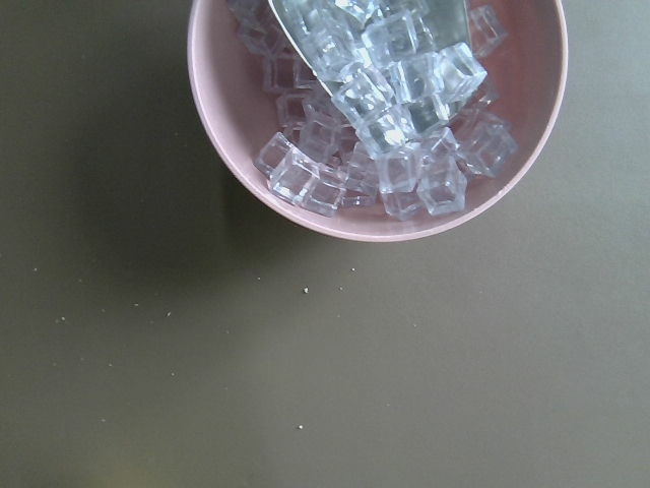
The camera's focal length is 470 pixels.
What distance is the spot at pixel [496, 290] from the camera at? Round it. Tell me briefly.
That's 35 cm.
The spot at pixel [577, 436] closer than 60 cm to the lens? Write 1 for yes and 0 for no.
1
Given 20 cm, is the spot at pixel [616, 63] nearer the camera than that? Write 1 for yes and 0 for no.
0
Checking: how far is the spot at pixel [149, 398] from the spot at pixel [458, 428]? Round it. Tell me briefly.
They're about 23 cm apart.
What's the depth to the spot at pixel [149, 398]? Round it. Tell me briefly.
Roughly 34 cm from the viewpoint.
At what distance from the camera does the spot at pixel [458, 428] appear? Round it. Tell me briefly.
35 cm, roughly.
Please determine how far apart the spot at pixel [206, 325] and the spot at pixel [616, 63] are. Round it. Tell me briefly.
36 cm
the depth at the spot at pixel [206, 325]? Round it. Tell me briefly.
Around 34 cm.
